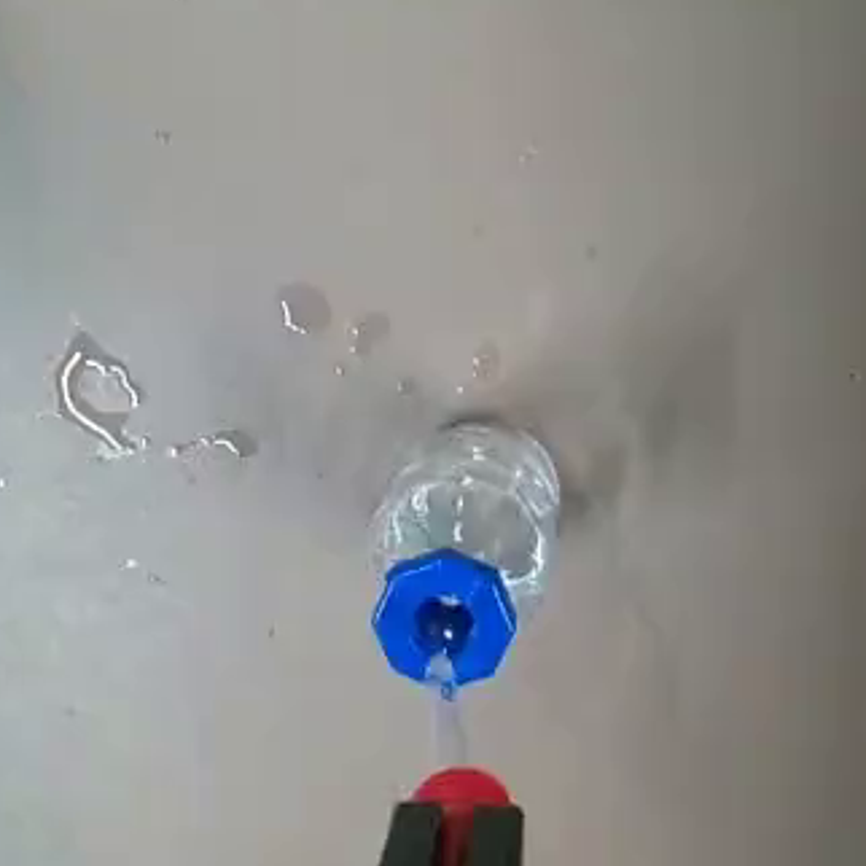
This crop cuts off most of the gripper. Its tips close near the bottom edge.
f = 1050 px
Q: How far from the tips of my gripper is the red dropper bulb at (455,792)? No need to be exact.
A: Distance is 1cm.
